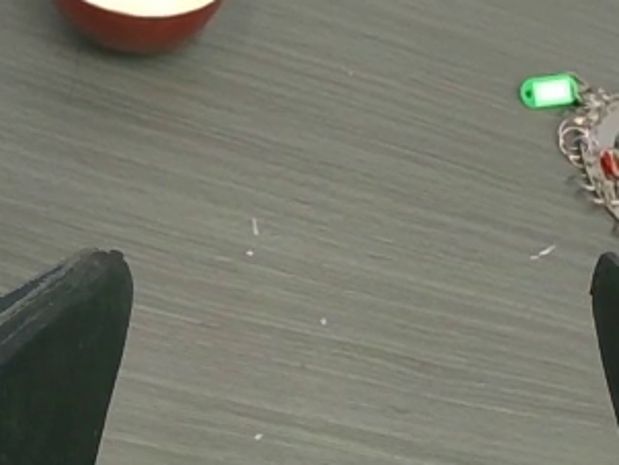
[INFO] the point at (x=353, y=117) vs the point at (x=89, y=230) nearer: The point at (x=89, y=230)
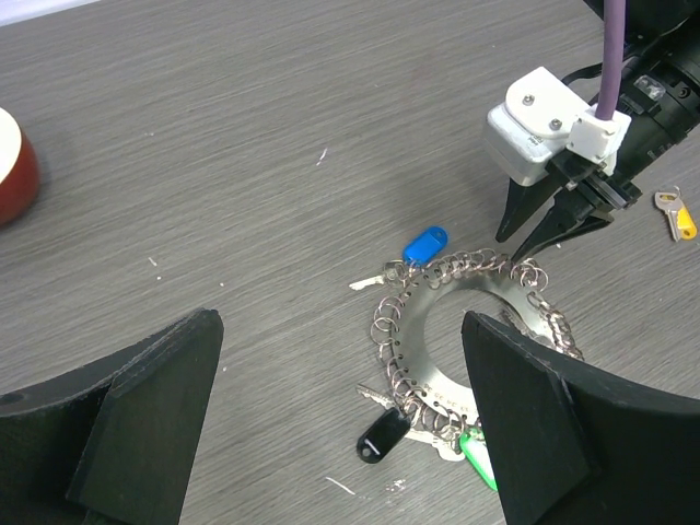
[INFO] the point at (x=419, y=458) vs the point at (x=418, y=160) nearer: The point at (x=419, y=458)
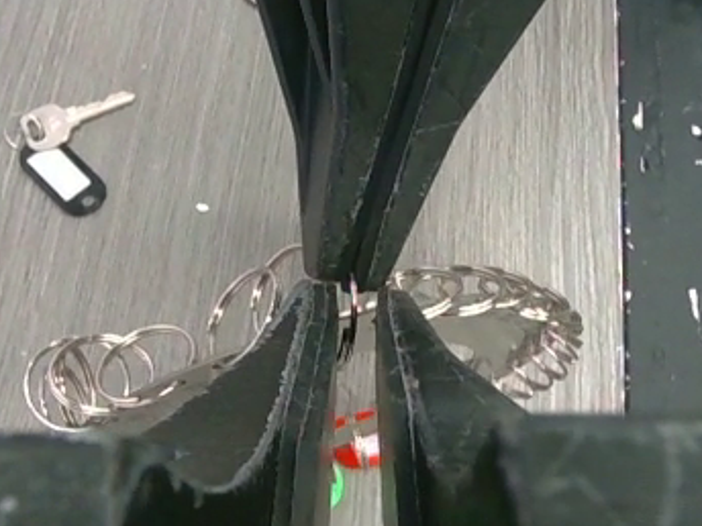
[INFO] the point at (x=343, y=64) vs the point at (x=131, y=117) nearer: The point at (x=343, y=64)
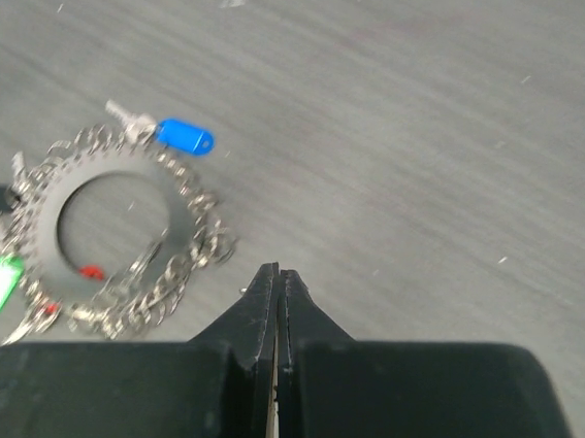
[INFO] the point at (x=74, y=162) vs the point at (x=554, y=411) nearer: The point at (x=554, y=411)
